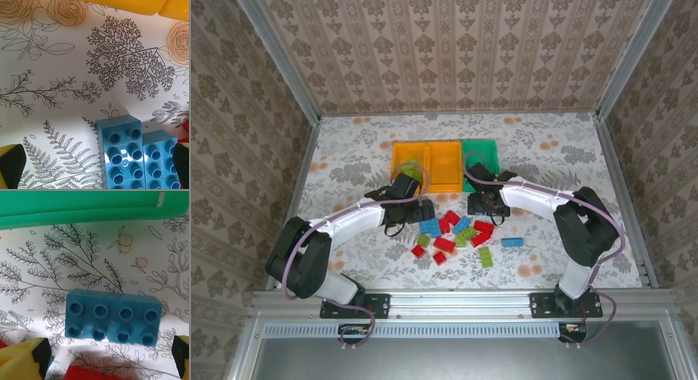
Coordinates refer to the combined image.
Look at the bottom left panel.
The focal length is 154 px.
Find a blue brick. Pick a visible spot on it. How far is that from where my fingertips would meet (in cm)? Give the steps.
Where the fingertips would meet: at (111, 344), depth: about 9.3 cm
Blue brick: at (112, 318), depth: about 10.1 cm
Forward = object depth - fingertip depth = 10.1 - 9.3 = 0.8 cm
Right of the fingertips: about 0.1 cm
Down from the fingertips: about -1.4 cm
Straight-line distance = sqrt(forward^2 + right^2 + down^2) = sqrt(0.8^2 + 0.1^2 + (-1.4)^2) = 1.6 cm
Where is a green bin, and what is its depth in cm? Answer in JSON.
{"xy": [81, 207], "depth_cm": 7.7}
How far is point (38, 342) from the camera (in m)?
0.08
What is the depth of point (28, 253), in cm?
11.6
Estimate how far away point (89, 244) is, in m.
0.11
